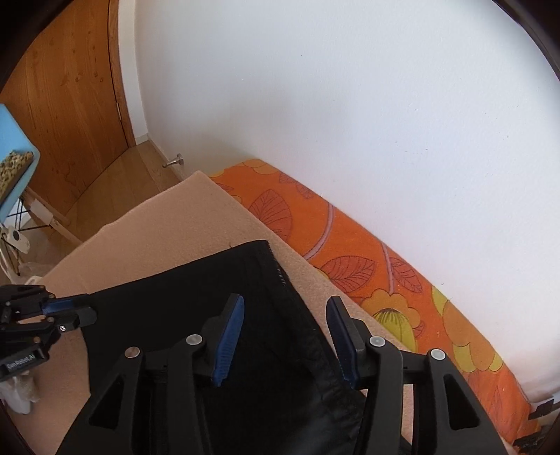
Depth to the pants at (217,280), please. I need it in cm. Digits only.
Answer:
17.6
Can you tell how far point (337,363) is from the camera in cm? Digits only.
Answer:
13.8
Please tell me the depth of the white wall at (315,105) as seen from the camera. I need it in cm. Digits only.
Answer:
19.5
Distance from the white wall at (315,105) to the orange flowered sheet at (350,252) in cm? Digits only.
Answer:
16.3
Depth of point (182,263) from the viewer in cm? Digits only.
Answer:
19.0
